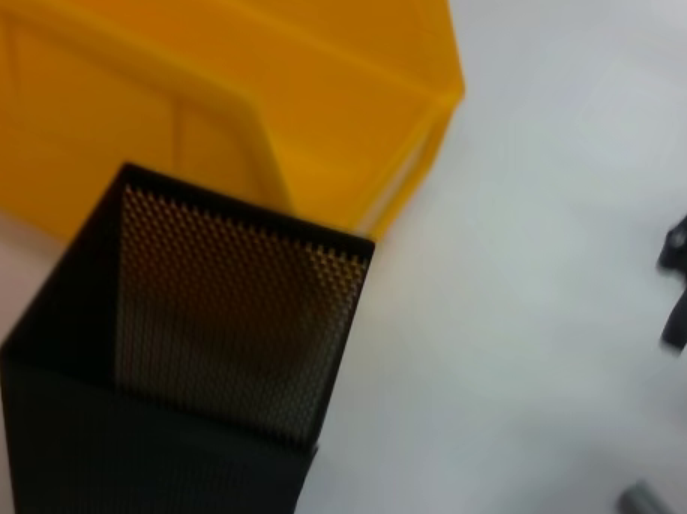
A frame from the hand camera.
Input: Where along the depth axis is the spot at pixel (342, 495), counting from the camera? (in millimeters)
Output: 315
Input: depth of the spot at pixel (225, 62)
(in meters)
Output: 0.418
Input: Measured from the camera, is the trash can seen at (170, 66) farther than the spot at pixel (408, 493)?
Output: no
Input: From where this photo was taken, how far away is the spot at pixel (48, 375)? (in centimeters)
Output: 19.5
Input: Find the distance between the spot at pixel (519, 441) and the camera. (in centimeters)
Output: 34.7
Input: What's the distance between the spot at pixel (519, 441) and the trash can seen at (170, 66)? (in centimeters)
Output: 19.0
